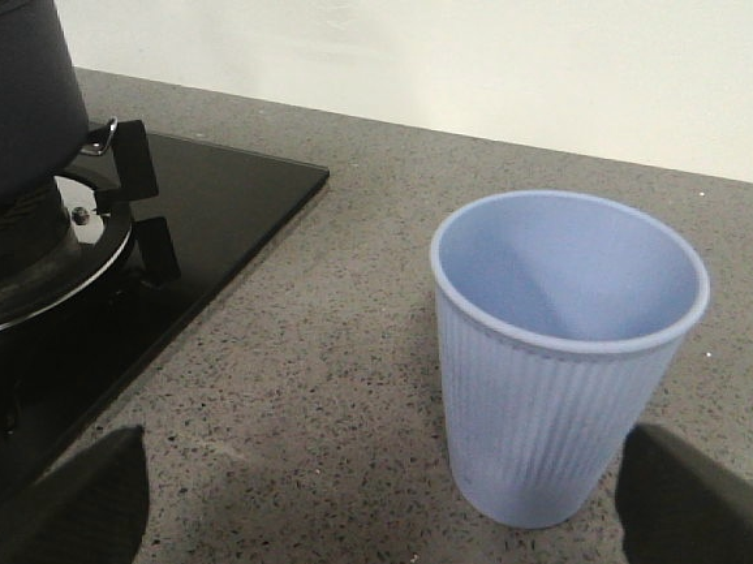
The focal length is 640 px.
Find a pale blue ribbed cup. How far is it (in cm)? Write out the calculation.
Location: (569, 296)
Opposite edges: (451, 462), (613, 202)
Size in pixels = √((613 − 451)² + (462 − 202)²) = 306 px
Physical size ≈ 11.1 cm
Distance from the camera = focal length × physical size ÷ size in pixels = 640 × 11.1 ÷ 306 = 23.2 cm
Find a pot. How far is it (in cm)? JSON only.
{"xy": [29, 110], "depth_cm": 29.1}
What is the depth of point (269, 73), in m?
0.544
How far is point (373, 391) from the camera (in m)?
0.296
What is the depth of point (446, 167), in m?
0.467
